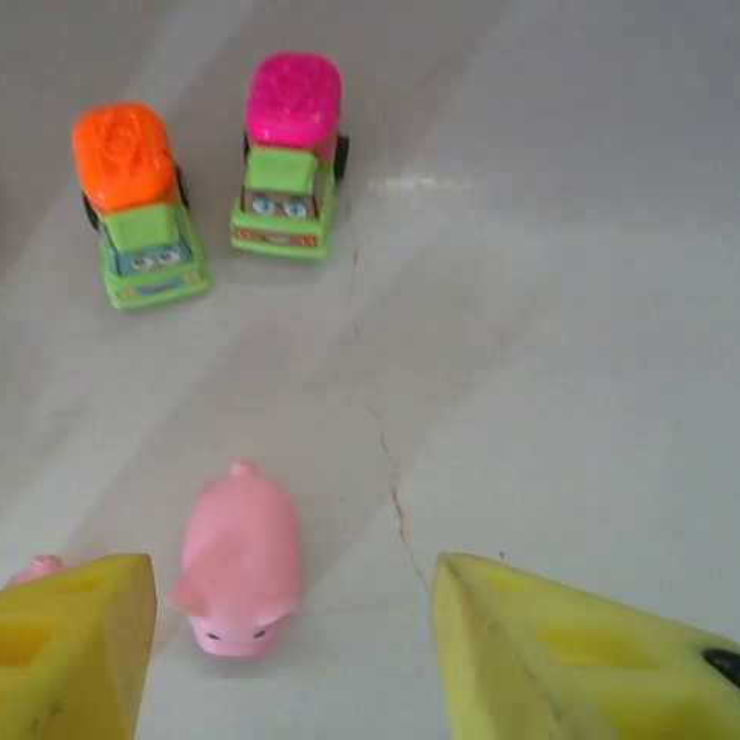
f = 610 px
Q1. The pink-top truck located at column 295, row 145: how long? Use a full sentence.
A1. Along its longest axis, the pink-top truck located at column 295, row 145 measures 2.2 in.

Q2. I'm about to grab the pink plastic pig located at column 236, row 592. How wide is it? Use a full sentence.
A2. Measured across, the pink plastic pig located at column 236, row 592 comes to 1.2 in.

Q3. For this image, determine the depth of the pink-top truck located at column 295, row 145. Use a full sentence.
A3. Looking through the camera, the pink-top truck located at column 295, row 145 is about 6.4 in away.

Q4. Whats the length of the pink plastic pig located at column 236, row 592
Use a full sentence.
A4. Tip to tip, the pink plastic pig located at column 236, row 592 measures about 1.8 in.

